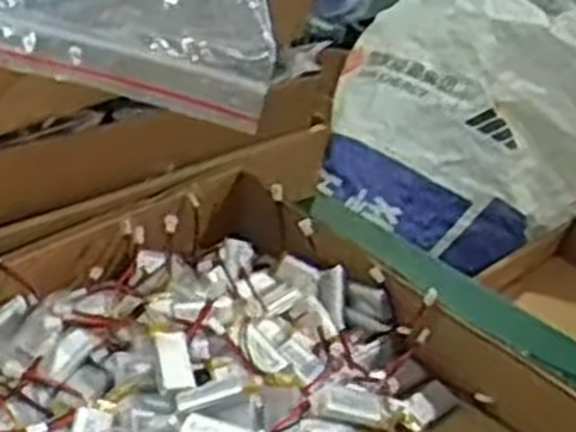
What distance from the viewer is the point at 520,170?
4.371 ft

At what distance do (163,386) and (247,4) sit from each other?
203mm

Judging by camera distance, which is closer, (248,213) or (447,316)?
(447,316)

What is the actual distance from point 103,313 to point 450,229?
823 mm

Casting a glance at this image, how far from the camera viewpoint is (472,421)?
60.8 centimetres

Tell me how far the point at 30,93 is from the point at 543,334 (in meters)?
0.367

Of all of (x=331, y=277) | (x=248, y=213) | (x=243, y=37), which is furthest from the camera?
(x=248, y=213)

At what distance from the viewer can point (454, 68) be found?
1.363 metres

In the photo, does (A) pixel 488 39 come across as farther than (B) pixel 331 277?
Yes

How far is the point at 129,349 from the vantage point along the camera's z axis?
56.2 cm

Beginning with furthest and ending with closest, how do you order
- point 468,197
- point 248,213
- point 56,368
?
point 468,197 → point 248,213 → point 56,368

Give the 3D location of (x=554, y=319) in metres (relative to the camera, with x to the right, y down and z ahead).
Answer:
(0.365, 0.143, 1.429)

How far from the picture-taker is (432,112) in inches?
53.52

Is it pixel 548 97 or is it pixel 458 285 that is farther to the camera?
pixel 548 97

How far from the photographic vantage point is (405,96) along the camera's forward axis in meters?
1.375

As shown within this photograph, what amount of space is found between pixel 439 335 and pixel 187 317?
15.2 cm

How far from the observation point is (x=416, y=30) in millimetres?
1427

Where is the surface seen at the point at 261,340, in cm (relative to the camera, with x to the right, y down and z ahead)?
(-1.5, 7.0, 57.5)

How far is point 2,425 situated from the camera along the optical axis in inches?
20.21

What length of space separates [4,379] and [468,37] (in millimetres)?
989

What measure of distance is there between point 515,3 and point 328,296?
2.872 feet

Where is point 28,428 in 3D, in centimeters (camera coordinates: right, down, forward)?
(-13.4, 10.9, 51.2)

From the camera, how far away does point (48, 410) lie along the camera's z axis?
20.93 inches
